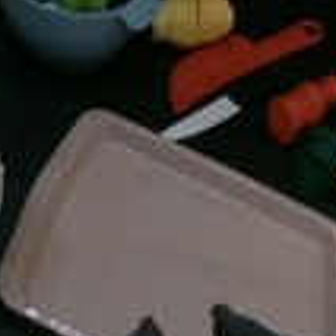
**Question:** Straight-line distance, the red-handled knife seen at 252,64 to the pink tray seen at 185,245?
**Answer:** 182 millimeters

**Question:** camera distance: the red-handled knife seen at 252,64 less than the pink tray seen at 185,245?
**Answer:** no

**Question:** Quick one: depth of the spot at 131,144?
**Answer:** 394 millimeters

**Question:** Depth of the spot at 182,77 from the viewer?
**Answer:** 451 millimeters

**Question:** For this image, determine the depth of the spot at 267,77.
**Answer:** 479 millimeters

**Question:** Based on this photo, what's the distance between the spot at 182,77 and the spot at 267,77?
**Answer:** 87 millimeters

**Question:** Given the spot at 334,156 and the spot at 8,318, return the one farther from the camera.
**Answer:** the spot at 334,156

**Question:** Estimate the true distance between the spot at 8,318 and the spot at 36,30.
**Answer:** 174 millimeters

